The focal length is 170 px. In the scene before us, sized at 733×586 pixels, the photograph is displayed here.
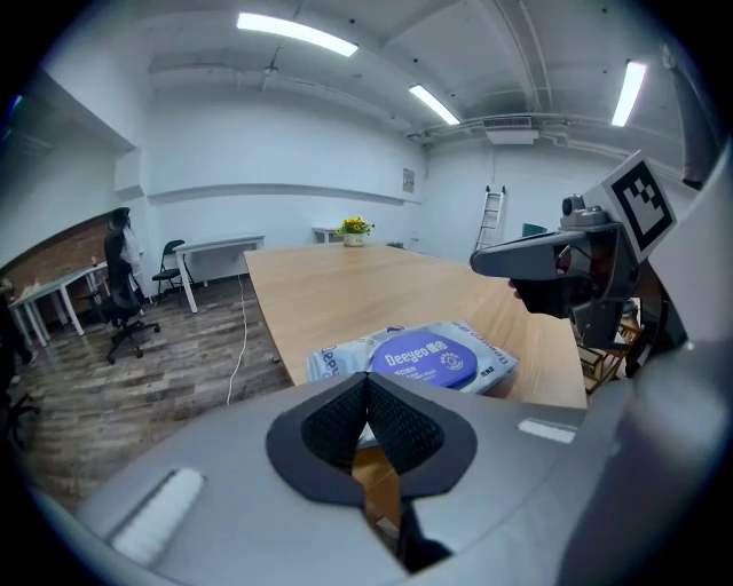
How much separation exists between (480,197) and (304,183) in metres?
3.573

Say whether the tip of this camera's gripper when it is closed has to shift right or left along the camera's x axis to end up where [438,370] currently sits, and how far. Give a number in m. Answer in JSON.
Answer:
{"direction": "right", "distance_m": 0.057}

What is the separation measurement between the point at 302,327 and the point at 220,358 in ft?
4.247

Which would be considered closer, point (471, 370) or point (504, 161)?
point (471, 370)

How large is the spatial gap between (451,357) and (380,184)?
3932 mm

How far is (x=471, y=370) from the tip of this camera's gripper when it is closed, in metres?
0.097

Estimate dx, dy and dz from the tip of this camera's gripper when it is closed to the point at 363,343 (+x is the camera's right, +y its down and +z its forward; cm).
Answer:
(-1.0, 0.5, 6.5)

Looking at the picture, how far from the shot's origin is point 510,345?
0.692 feet

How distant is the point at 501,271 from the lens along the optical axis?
0.376 feet

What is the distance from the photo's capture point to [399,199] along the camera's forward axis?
3810 millimetres

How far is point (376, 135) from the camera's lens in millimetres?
2849

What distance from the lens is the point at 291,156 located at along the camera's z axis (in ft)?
7.210

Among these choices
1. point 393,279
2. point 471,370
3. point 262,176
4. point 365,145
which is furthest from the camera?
point 365,145

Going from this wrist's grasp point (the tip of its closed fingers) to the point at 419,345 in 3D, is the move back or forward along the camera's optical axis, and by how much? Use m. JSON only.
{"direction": "forward", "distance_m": 0.058}

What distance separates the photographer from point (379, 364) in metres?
0.146

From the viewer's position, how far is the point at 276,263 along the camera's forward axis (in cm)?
58.2

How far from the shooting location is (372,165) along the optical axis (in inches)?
121.02

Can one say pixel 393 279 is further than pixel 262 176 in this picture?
No

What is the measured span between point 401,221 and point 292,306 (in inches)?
169.16

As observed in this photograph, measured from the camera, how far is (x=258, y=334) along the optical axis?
4.284ft

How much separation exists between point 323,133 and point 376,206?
1788 millimetres

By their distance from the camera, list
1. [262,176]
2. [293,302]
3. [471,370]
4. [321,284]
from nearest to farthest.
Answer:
[471,370] → [293,302] → [321,284] → [262,176]

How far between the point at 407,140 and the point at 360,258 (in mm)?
4373

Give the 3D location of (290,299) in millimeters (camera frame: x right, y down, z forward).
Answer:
(-150, 23, 330)

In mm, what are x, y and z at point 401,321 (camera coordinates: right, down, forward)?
(60, 55, 281)

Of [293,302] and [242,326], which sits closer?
[293,302]

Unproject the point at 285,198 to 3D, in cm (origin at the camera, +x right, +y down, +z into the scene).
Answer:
(-129.0, -145.7, 247.9)
